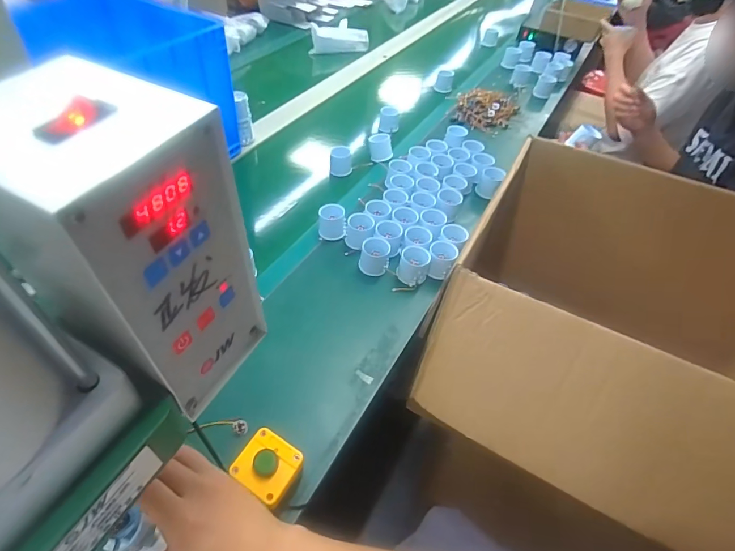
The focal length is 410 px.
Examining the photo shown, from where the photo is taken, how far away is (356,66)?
5.126 feet

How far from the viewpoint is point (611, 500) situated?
0.544 metres

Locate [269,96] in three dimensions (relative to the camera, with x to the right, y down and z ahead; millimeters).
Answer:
(-397, -721, 1620)

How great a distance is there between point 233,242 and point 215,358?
0.280 feet

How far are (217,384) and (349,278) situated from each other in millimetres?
508

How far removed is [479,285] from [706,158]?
83.6 centimetres

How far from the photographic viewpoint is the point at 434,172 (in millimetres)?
945

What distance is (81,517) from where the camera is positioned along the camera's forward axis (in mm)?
183

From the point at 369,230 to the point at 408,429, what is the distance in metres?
0.725

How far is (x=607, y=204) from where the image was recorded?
3.527 feet

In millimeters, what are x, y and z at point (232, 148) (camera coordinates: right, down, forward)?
(-341, -320, 1007)

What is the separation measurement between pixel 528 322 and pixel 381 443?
842mm

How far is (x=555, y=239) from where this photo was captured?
119.4cm

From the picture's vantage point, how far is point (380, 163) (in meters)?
1.043

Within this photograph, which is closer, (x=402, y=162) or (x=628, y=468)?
(x=628, y=468)

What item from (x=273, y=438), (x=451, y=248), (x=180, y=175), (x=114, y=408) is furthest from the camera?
(x=451, y=248)

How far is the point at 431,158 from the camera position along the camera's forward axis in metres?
0.983

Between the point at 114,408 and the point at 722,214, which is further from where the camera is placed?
the point at 722,214

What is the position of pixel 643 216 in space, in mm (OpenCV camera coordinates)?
(650, -141, 1029)

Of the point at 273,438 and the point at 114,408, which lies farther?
the point at 273,438

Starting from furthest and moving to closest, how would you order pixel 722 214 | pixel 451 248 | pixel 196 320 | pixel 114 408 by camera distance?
pixel 722 214
pixel 451 248
pixel 196 320
pixel 114 408

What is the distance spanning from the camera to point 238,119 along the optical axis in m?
1.009

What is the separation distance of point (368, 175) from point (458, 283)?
0.530 metres
